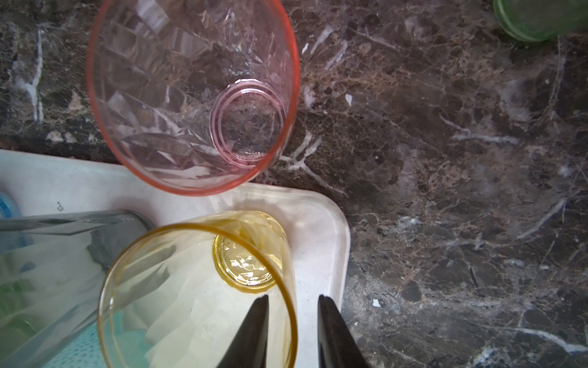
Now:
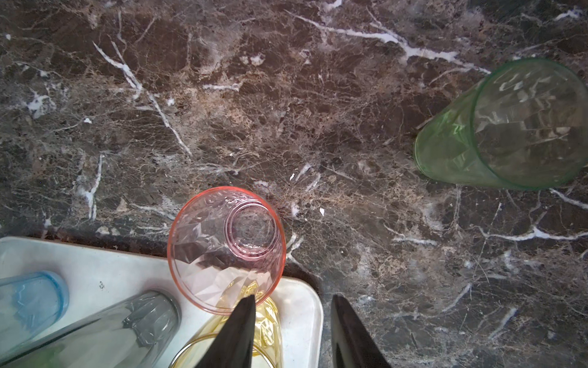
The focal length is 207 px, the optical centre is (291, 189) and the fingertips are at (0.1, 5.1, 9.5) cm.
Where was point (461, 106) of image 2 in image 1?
out of view
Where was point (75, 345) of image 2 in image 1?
out of view
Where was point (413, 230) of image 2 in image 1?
[484, 122]
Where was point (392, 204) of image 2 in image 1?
[454, 84]
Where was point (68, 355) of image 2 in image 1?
out of view
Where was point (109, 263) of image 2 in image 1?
[67, 178]
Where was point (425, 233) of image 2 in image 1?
[501, 126]
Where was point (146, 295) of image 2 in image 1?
[110, 212]
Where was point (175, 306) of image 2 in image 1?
[149, 227]
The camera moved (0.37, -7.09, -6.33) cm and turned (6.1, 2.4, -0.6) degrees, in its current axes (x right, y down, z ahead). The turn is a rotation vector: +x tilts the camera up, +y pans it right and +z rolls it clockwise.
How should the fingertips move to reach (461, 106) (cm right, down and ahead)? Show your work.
Same point in image 1: out of view, so can't triangulate
Depth by eye ≈ 15.1 cm
Right of the camera ≈ 12.5 cm
Down from the camera ≈ -5.6 cm
Offset = (right, down, depth) − fingertips = (12.5, -5.6, 15.1) − (0.1, 5.1, 9.5) = (12.4, -10.7, 5.6) cm
Between the fingers? no
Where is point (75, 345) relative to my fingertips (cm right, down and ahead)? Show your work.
Same point in image 1: out of view, so can't triangulate
Depth by eye ≈ 13.5 cm
Right of the camera ≈ -14.2 cm
Down from the camera ≈ 9.5 cm
Offset = (right, down, depth) − fingertips = (-14.2, 9.5, 13.5) − (0.1, 5.1, 9.5) = (-14.3, 4.4, 4.0) cm
Between the fingers? no
